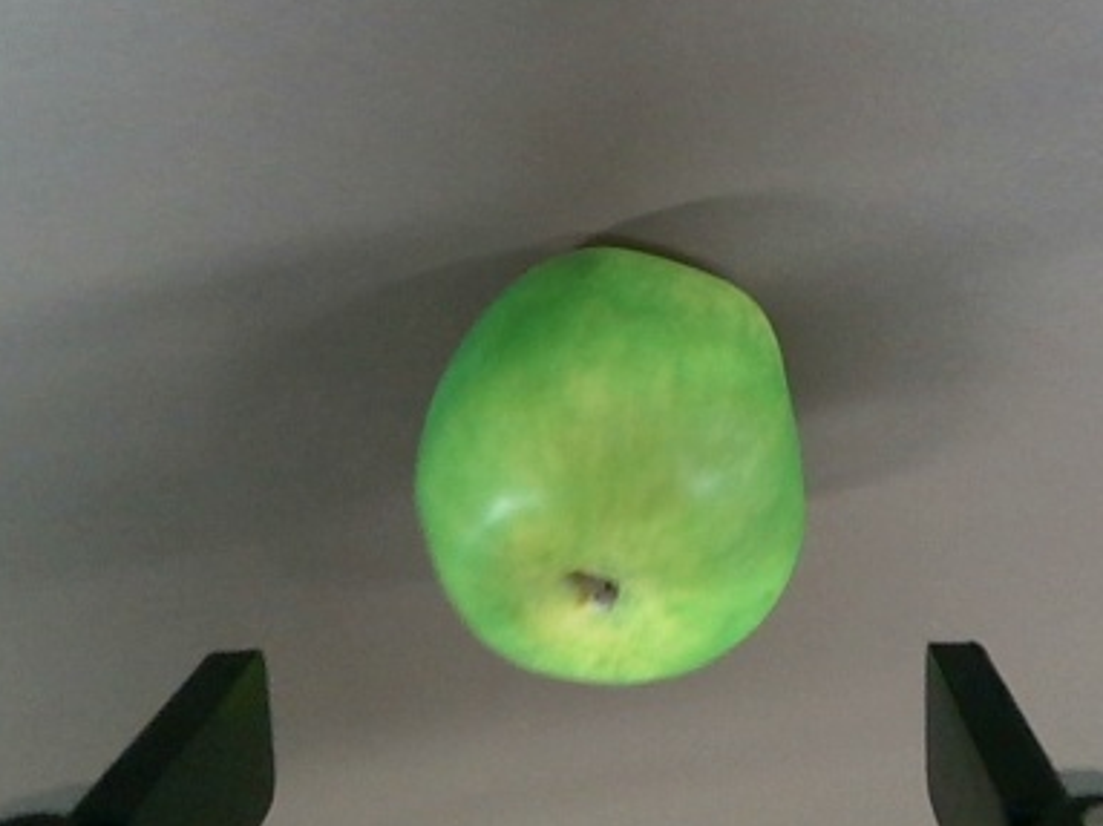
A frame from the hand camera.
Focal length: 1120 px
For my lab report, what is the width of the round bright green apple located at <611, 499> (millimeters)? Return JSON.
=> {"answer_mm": 73}
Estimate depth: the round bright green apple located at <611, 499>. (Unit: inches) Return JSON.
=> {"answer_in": 7.8}
